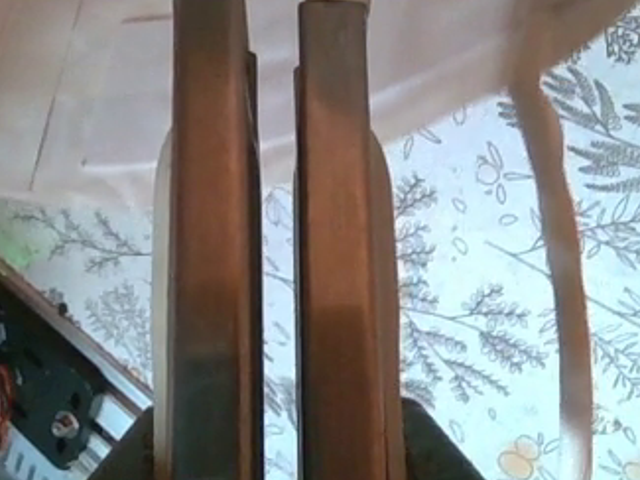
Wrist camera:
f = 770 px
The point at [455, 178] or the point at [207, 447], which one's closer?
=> the point at [207, 447]
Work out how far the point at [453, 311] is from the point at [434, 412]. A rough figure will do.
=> 4 cm
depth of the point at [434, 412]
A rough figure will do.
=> 31 cm
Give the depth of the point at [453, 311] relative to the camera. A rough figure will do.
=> 30 cm
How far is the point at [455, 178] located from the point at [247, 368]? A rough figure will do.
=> 21 cm
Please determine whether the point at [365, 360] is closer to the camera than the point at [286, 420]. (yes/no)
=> yes
